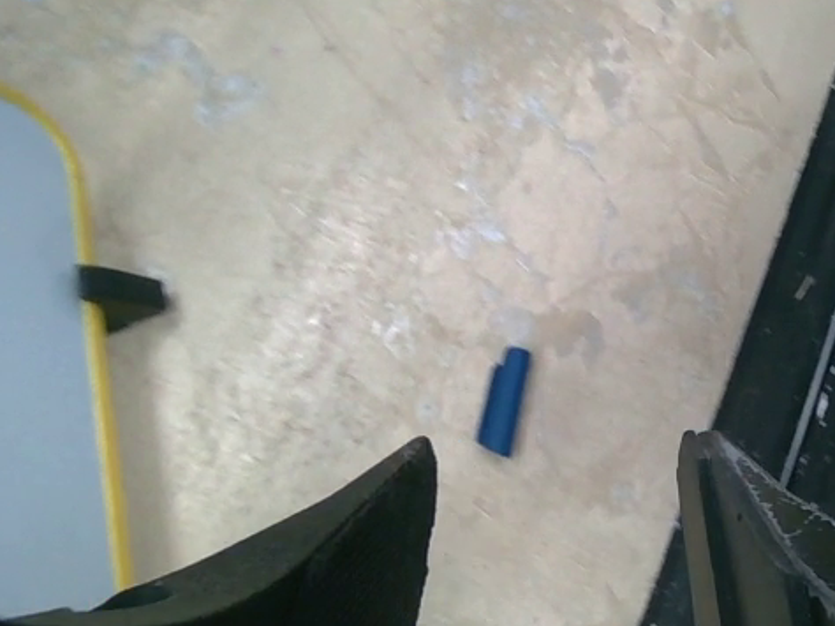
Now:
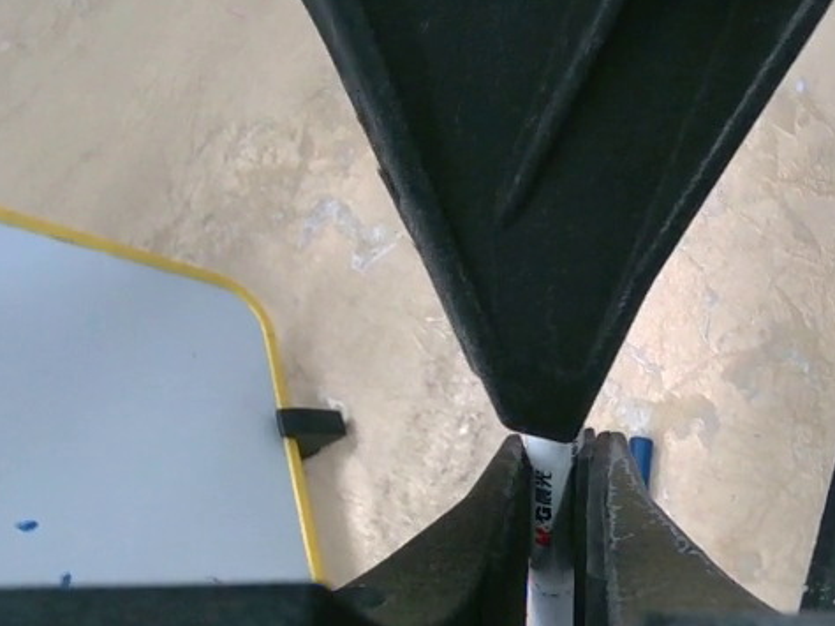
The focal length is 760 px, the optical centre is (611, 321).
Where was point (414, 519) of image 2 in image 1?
[243, 415]
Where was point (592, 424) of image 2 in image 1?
[465, 328]
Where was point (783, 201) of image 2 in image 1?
[695, 123]
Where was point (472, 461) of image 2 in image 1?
[320, 356]
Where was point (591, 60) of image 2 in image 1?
moved
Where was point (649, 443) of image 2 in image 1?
[526, 356]
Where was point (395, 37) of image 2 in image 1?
moved
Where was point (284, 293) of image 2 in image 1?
[102, 136]
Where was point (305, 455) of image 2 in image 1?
[110, 329]
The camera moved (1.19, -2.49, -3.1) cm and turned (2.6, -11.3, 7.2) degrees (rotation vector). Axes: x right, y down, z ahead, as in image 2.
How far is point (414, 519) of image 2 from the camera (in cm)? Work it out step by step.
Match in image 1: (243, 415)
Lens distortion: small
With the camera's turn undone = (243, 415) rotated by (-2.6, 11.3, -7.2) degrees = (427, 476)
Shift in y = 476 - 519 = -43 px
Pixels from centre = 476 - 321 = 155 px
Depth = (focal length * move down - pixels from centre * move ahead) / shift = (760 * (-2.49) - 155 * (-3.1)) / (-43) = (-1892.4 - (-480.5)) / (-43) = -1411.9 / (-43) = 32.8 cm
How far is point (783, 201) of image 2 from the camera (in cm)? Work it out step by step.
Match in image 1: (695, 123)
Lens distortion: small
With the camera's turn undone = (695, 123) rotated by (-2.6, 11.3, -7.2) degrees = (825, 134)
Shift in y = 134 - 201 = -67 px
Pixels from centre = 134 - 321 = -187 px
Depth = (focal length * move down - pixels from centre * move ahead) / shift = (760 * (-2.49) - (-187) * (-3.1)) / (-67) = (-1892.4 - 579.7) / (-67) = -2472.1 / (-67) = 36.9 cm
